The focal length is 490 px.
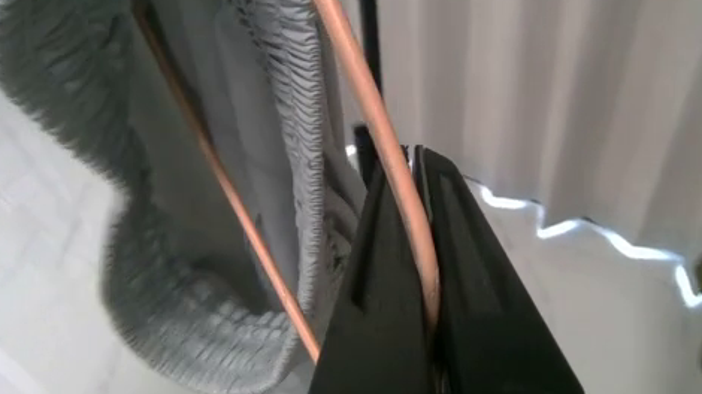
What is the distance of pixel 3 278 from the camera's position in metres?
1.48

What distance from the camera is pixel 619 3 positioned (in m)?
0.97

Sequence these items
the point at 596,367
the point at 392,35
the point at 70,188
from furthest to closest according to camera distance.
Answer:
the point at 70,188, the point at 392,35, the point at 596,367

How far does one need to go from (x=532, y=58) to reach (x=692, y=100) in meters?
0.36

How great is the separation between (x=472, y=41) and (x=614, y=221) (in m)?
0.65

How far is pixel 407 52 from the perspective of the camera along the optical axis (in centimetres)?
139.0

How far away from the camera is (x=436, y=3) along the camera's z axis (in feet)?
4.05

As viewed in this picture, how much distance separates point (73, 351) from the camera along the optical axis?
1293 millimetres

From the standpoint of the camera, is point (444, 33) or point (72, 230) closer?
point (444, 33)

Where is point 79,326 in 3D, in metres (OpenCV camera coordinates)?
(-0.740, 0.352, 1.348)

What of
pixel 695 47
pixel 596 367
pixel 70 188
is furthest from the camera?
pixel 70 188

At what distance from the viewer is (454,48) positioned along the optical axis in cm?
131.3

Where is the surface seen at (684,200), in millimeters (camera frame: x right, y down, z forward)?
(834, 10, 1151)

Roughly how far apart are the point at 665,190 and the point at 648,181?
0.04 m

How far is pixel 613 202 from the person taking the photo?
1299 mm

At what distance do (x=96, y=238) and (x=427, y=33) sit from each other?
1230 mm

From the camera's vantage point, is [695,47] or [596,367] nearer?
[695,47]

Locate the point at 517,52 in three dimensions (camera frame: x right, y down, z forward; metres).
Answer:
(0.423, -0.366, 1.182)

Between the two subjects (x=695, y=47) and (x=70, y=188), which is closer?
(x=695, y=47)

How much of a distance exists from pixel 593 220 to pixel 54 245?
1.68 metres

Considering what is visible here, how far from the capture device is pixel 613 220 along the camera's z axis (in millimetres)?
1334

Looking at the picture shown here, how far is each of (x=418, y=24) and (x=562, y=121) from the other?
0.47 metres

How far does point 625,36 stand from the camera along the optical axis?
100.4 cm
